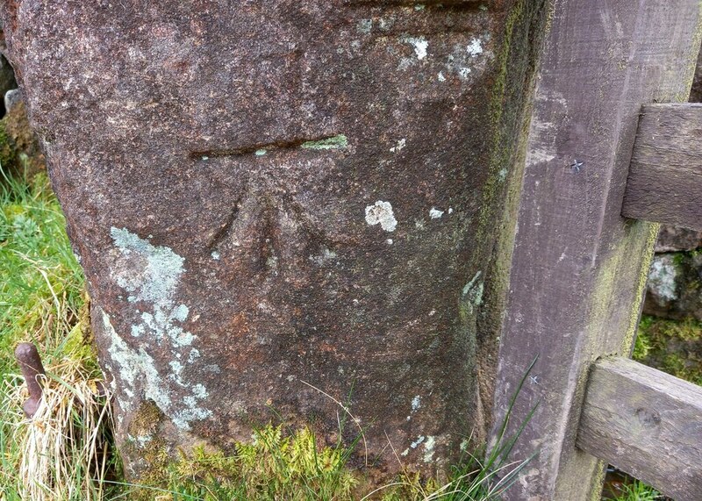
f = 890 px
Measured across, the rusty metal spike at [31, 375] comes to 1.8 centimetres.
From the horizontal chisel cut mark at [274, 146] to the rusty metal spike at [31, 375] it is 29.9 centimetres.
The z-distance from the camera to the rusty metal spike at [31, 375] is 69.7 centimetres.
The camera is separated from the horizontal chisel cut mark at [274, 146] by 54.7 centimetres.
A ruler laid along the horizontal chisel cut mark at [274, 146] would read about 9.8 centimetres.
